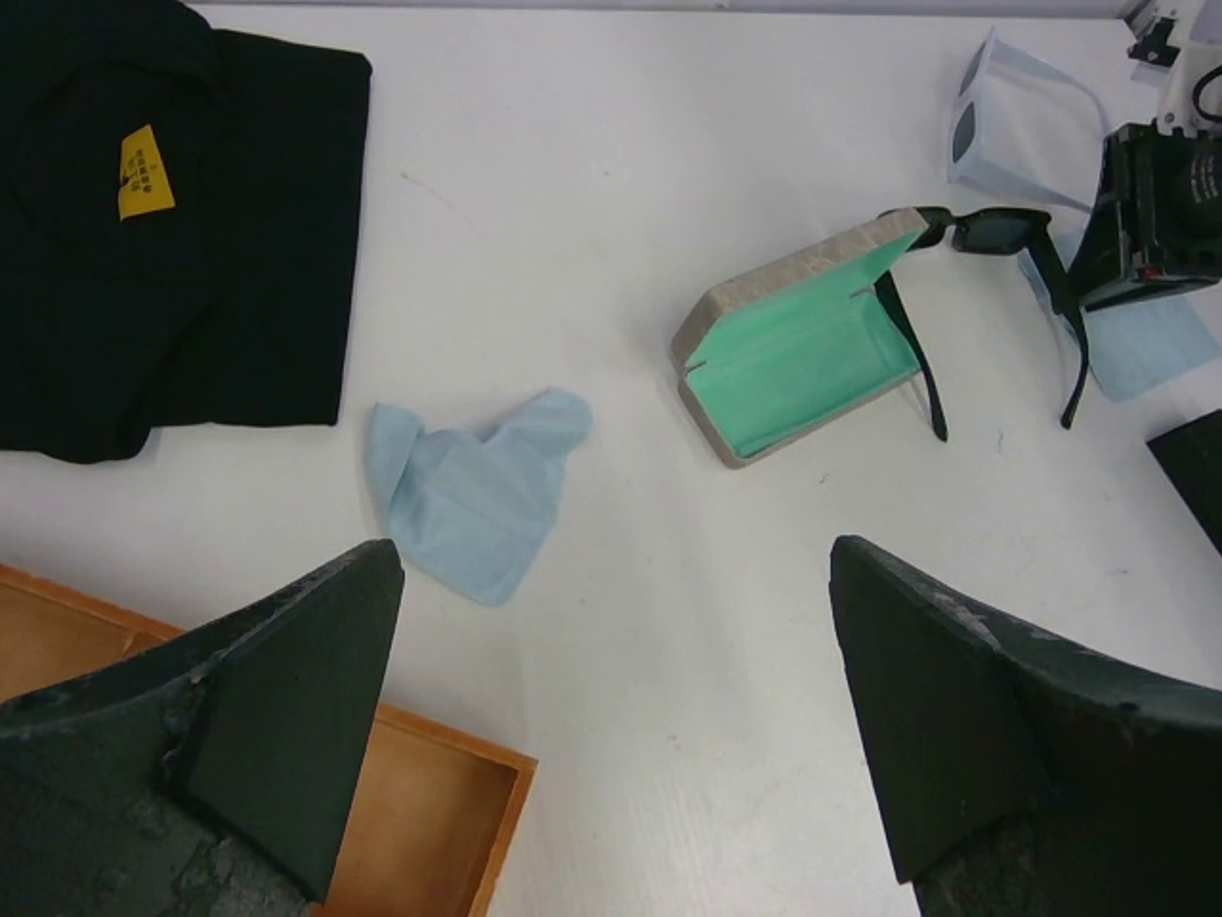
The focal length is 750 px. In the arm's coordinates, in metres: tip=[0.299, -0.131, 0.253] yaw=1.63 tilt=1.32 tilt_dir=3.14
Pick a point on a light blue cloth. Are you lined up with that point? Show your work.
Light blue cloth: pixel (468, 505)
Going straight down, the gripper lands at: (507, 698)
Gap right in the picture ≈ -0.026 m
Gap up in the picture ≈ 0.094 m
Picture right, in the arm's axes = (cos(yaw), sin(yaw)) = (cos(1.63), sin(1.63)) = (-0.059, 0.998)
Picture up, in the arm's axes = (-sin(yaw), cos(yaw)) = (-0.998, -0.059)
Move = gap right · picture right + gap up · picture up = -0.026 · (-0.059, 0.998) + 0.094 · (-0.998, -0.059) = (-0.092, -0.031) m
Target = tip + move = (0.299, -0.131) + (-0.092, -0.031) = (0.207, -0.162) m
Length of the move = √((-0.092)² + (-0.031)²) = 0.097 m
Lined up (within 0.02 m)? 0.097 ≥ 0.02, so no
